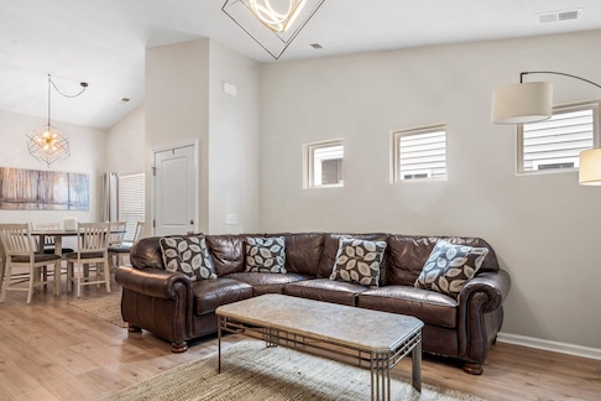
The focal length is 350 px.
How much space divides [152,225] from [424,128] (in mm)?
3675

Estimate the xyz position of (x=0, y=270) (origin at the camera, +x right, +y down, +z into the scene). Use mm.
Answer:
(-4240, 987, 4688)

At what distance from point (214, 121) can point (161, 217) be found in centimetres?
152

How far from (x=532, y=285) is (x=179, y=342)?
3137mm

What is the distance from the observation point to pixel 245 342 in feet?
10.1

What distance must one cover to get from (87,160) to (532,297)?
7.81 m

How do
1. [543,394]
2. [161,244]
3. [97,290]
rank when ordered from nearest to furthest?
[543,394], [161,244], [97,290]

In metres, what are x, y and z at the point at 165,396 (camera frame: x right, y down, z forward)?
(-0.85, 1.22, 2.08)

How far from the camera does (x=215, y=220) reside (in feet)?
14.3

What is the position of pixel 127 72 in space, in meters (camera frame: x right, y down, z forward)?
(-2.71, -1.99, 5.52)

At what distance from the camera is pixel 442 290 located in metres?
2.97

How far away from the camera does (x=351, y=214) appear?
4277mm

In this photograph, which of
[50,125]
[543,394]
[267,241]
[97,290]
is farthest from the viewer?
[50,125]

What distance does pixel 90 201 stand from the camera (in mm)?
7185

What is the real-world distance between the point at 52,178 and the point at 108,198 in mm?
1028

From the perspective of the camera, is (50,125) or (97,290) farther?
(50,125)

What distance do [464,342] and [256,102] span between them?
3870 millimetres

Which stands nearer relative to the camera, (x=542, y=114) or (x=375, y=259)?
(x=542, y=114)

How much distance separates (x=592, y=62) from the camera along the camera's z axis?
3.16 meters

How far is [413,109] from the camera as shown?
3.95 metres

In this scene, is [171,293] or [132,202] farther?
[132,202]

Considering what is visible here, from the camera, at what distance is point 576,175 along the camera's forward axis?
3.13 meters

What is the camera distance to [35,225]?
6159 mm
